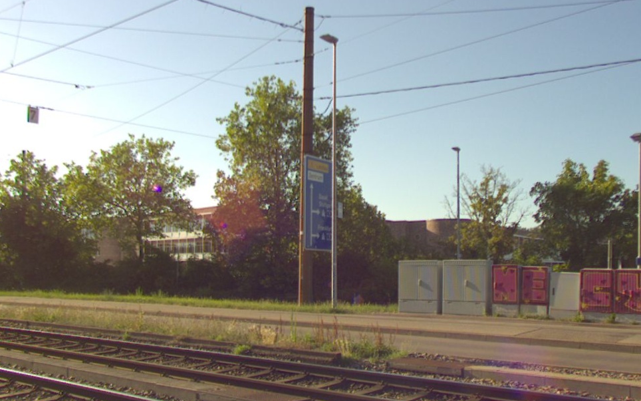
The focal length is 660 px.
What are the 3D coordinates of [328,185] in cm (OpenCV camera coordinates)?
(29, -53, 2591)

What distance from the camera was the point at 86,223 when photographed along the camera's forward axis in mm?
55931

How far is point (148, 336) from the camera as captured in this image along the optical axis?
13.1m

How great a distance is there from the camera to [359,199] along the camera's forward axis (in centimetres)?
4599

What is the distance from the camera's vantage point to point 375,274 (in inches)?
1482

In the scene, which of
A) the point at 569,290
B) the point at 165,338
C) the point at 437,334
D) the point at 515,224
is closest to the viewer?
the point at 165,338

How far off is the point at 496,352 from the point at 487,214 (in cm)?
3698

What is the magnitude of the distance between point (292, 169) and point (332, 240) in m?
16.9

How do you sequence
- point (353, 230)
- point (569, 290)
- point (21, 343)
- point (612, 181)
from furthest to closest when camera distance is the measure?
point (353, 230)
point (612, 181)
point (569, 290)
point (21, 343)

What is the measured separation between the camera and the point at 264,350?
1102 cm

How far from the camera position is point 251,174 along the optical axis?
4034 centimetres

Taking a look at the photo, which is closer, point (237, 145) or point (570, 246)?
point (570, 246)

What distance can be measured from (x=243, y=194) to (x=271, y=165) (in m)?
4.52

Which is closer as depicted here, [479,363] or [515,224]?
[479,363]

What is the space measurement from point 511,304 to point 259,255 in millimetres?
28427

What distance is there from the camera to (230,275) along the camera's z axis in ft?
139

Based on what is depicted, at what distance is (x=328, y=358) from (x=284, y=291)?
30.5 metres

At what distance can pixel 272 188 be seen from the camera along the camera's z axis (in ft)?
132

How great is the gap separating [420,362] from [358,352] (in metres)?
1.39

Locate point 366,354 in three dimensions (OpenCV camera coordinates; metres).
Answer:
(0.73, 2.43, 10.68)

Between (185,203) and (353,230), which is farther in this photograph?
(185,203)

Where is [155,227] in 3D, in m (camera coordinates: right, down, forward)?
(-11.44, 1.80, 45.27)

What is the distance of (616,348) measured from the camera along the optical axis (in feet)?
42.3
